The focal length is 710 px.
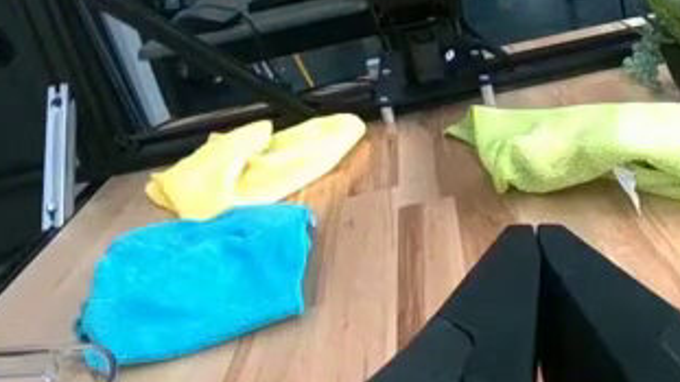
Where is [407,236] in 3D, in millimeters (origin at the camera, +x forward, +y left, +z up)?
(512, -50, -32)

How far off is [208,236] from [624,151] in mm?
296

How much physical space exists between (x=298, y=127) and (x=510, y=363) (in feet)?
2.19

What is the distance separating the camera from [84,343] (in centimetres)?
48.3

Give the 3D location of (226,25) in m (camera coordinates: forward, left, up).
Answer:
(1.112, 0.168, 0.254)

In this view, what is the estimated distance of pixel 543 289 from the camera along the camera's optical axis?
83mm

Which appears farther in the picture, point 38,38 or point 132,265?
point 38,38

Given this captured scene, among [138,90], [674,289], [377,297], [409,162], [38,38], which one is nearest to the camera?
[674,289]

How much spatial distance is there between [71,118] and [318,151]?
270mm

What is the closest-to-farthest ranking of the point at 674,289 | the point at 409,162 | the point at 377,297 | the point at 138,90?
the point at 674,289, the point at 377,297, the point at 409,162, the point at 138,90

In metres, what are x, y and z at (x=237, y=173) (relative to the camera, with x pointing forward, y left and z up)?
(0.638, 0.085, 0.016)

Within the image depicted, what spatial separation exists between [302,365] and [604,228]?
8.17 inches

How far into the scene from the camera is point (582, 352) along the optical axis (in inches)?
2.92

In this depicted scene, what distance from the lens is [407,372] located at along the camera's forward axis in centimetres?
6.4

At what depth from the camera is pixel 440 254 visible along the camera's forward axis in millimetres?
477

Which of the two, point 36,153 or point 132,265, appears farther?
point 36,153

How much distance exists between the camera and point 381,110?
2.453 feet

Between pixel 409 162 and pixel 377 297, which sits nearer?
pixel 377 297

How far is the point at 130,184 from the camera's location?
0.78m

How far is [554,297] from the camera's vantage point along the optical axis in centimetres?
8.3

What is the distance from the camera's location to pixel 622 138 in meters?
0.47

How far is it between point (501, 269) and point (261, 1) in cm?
115.7

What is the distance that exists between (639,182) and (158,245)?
1.089 ft
